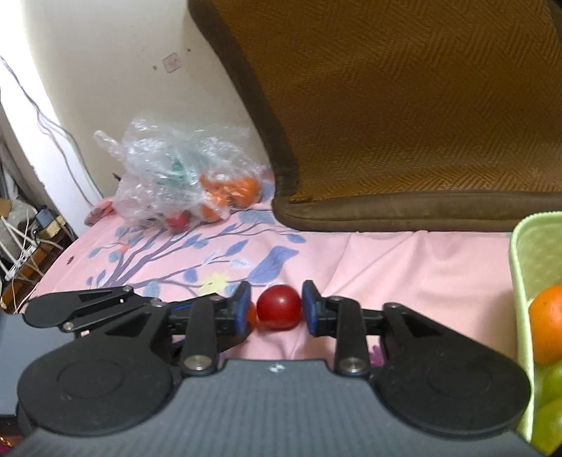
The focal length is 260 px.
Report the depth value at the red cherry tomato located at column 279, row 310. Report lengths in centimeters. Number only. -> 15.3
How far does the camera sit from pixel column 135, row 101 (centimeters)? Number only. -> 37.7
Which is nearest the camera out of pixel column 69, row 190 and pixel column 455, row 312? -> pixel column 455, row 312
Pixel column 393, row 144 and pixel column 139, row 214: which of them is farther from the lens? -> pixel column 139, row 214
distance from camera to pixel column 229, row 23 (centimeters)? Number only. -> 22.2
how far pixel column 229, row 23 from the red cherry tomato located at column 279, row 310
Report lengths in centimeters. Number only. -> 28.6
How distant is pixel column 103, row 276 from pixel column 455, row 312 (centimeters)? Number only. -> 41.6
